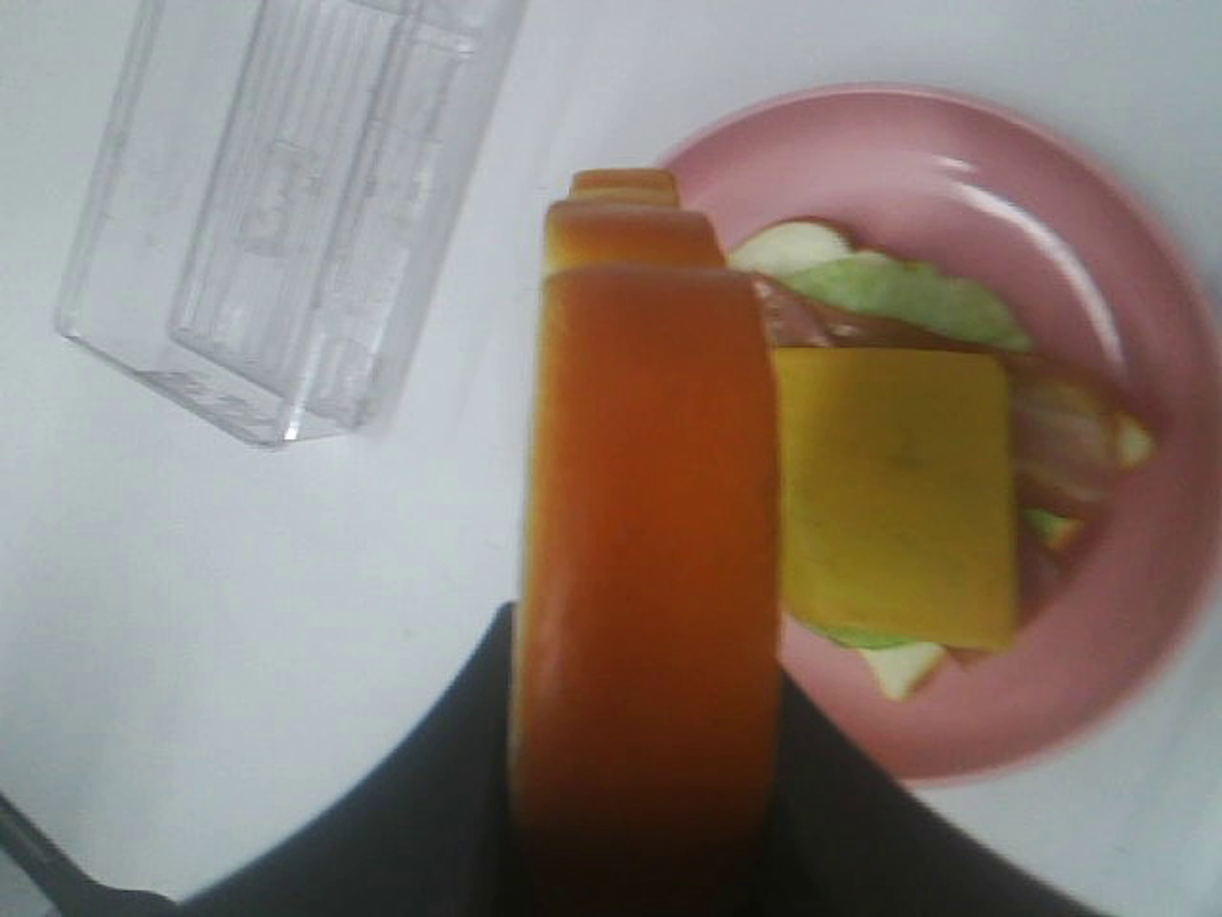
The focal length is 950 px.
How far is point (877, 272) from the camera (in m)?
0.286
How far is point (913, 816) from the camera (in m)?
0.075
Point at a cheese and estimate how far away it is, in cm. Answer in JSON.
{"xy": [898, 491], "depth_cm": 25.6}
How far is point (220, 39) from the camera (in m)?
0.434
